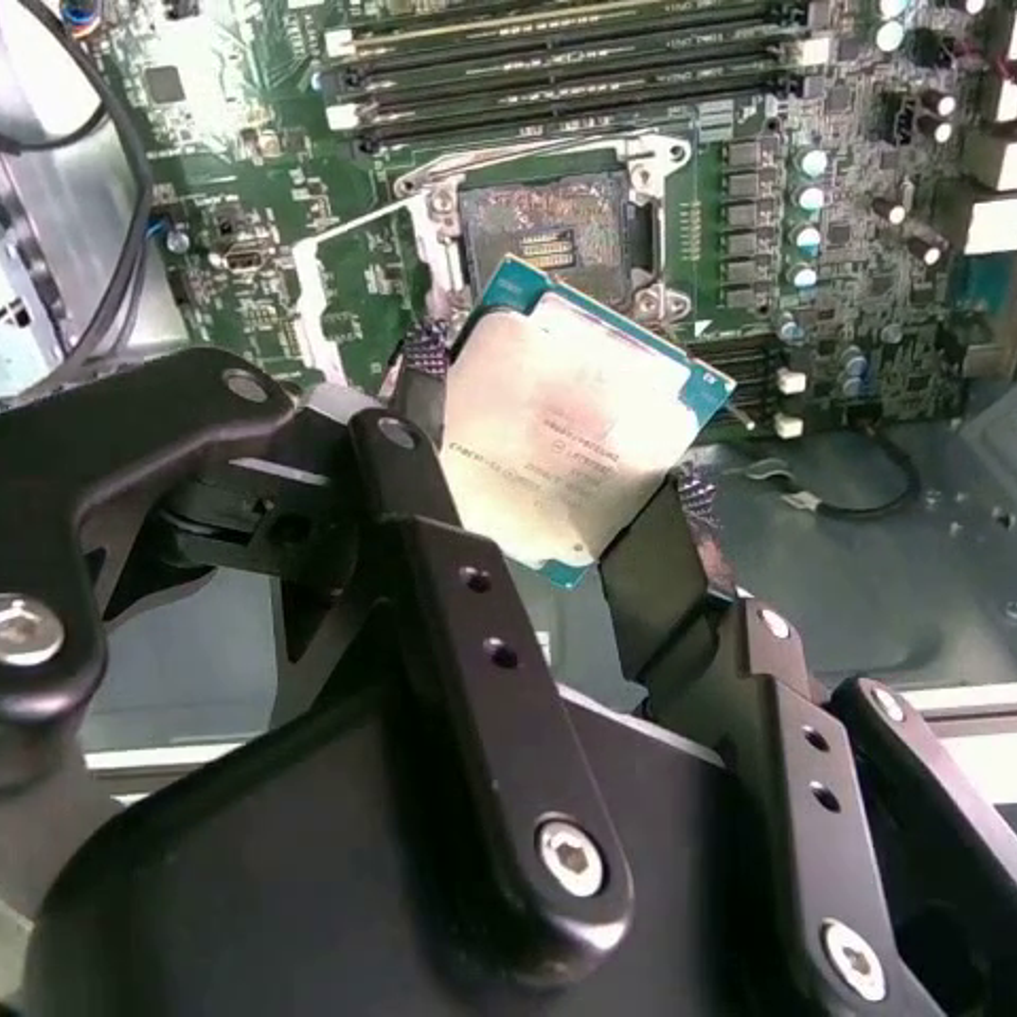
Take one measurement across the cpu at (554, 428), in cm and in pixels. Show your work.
Actual size ≈ 4.2 cm
Edges: (448, 367), (655, 487)
Apparent size = √((655 − 448)² + (487 − 367)²) = 239 px
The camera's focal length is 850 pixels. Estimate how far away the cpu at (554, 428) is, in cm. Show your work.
Depth = focal length × actual size / apparent size = 850 × 4.2 / 239 = 14.9 cm
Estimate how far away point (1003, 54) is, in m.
0.26
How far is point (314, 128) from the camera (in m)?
0.28
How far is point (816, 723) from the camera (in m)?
0.10
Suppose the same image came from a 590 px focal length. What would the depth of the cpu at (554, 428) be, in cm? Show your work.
Depth = focal length × actual size / apparent size = 590 × 4.2 / 239 = 10.4 cm
